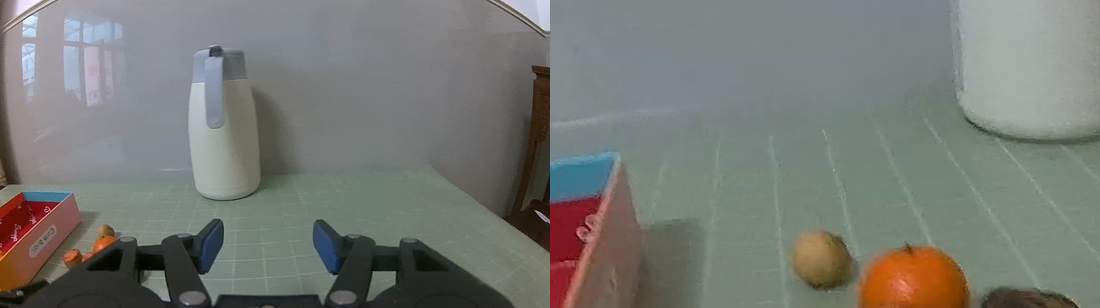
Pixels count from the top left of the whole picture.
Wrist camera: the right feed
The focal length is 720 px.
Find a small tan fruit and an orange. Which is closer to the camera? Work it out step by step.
Small tan fruit: pixel (822, 258), depth ~ 32.3 cm
Orange: pixel (913, 292), depth ~ 26.6 cm
Compare the depths: 26.6 < 32.3
Closer to the camera: orange
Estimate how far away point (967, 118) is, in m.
0.497
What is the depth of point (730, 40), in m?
0.548
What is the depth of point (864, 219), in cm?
39.3
